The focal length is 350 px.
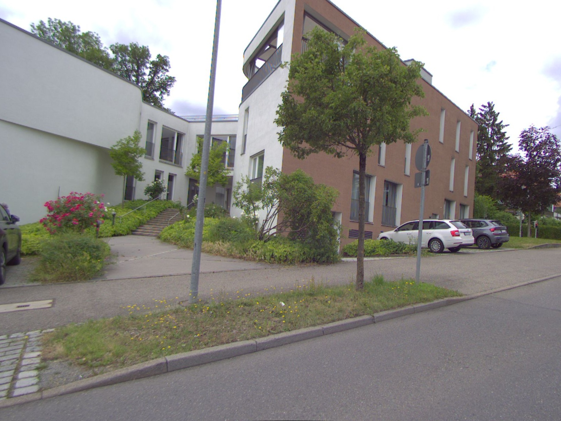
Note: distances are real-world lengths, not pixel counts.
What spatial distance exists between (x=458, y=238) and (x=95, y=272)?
1327 cm

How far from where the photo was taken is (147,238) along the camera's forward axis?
15121 mm

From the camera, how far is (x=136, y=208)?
20.0 m

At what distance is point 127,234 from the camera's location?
1610cm

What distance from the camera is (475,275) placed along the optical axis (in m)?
8.98

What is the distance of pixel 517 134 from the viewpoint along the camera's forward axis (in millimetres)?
24131

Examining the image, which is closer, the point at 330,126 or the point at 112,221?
the point at 330,126

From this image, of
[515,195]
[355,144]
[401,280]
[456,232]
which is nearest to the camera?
[355,144]

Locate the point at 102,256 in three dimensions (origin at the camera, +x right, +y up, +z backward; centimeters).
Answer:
(-439, -109, -872)

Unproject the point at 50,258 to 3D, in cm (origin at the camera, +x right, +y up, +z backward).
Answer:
(-491, -99, -756)

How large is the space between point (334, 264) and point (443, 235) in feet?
22.5

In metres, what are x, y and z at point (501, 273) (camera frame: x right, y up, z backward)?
(6.10, -1.68, -9.29)

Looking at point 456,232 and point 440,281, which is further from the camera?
point 456,232

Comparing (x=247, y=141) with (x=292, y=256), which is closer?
(x=292, y=256)

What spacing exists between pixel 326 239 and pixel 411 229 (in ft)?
22.5

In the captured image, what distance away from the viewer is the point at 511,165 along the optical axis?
24.8 metres

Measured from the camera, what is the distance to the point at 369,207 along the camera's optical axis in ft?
63.9

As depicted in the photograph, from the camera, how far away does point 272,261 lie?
10.3 m

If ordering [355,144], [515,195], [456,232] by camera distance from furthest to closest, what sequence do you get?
[515,195], [456,232], [355,144]

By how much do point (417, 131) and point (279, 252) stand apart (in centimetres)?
525

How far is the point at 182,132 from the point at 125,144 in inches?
341

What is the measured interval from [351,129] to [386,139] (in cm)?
164

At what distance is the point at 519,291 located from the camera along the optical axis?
7348 mm
